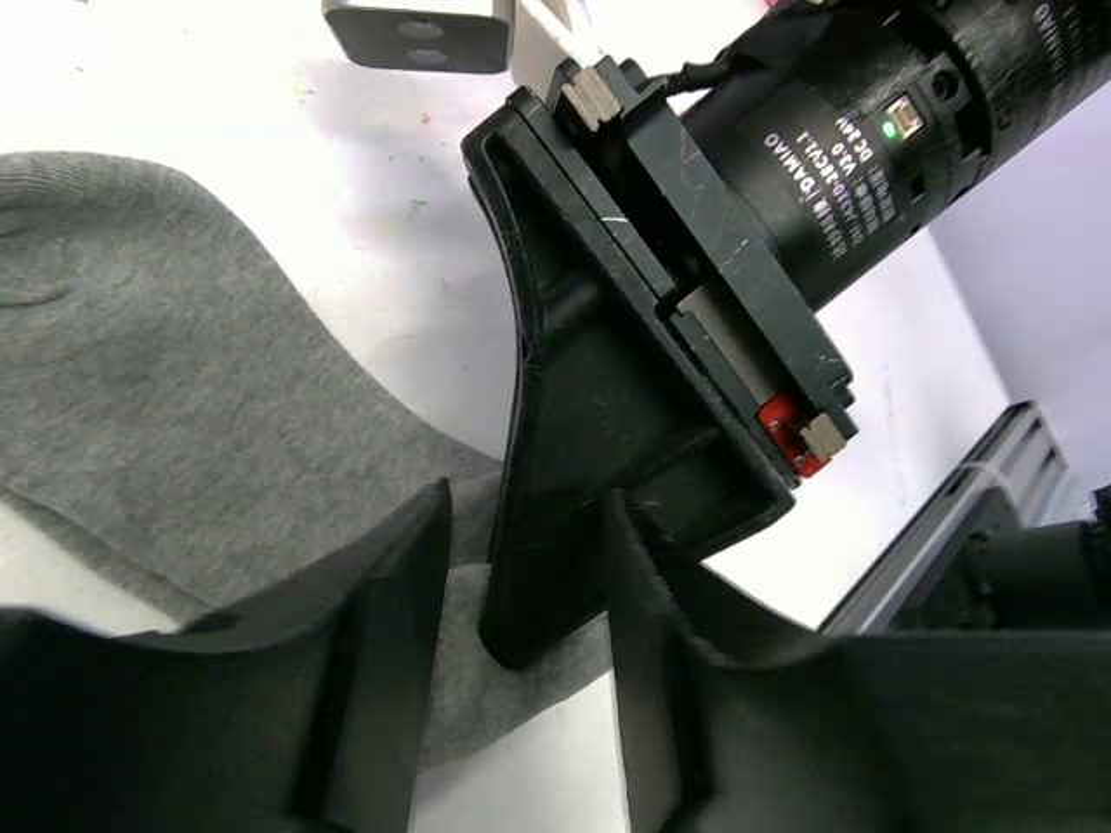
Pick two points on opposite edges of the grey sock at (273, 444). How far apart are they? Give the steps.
Real size ≈ 8.1 cm
Edge pixels: (135, 591), (353, 360)
Size in pixels = √((353 - 135)² + (591 - 360)²) = 318 px
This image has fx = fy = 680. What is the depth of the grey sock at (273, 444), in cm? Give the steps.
Distance from the camera = focal length × real size / size in pixels = 680 × 8.1 / 318 = 17.3 cm
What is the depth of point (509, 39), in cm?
15.0
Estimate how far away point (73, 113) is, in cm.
17.3
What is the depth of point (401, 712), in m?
0.101
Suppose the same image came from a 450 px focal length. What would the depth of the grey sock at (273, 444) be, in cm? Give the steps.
Distance from the camera = focal length × real size / size in pixels = 450 × 8.1 / 318 = 11.5 cm
